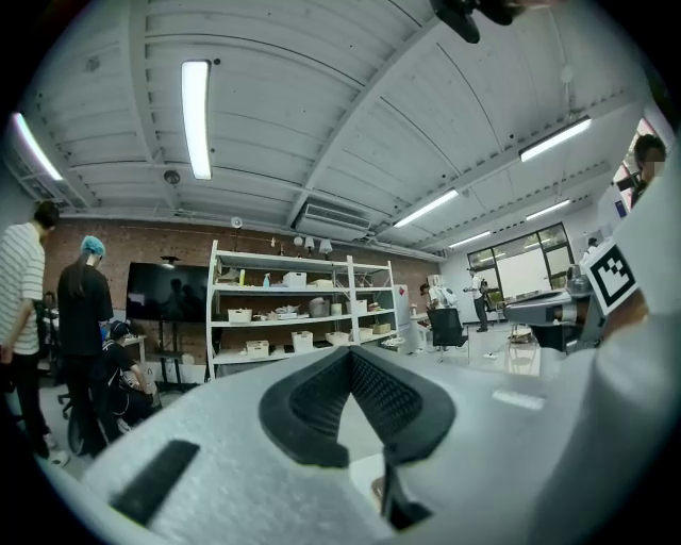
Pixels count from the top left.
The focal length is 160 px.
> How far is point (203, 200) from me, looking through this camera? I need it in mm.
1938 millimeters
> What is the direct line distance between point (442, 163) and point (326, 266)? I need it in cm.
229.6 centimeters
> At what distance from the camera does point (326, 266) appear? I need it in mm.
2537 millimeters
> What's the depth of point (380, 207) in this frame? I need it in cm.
278.5 centimeters
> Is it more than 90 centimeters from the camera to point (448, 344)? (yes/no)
yes
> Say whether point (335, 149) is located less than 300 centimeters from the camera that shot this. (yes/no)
yes
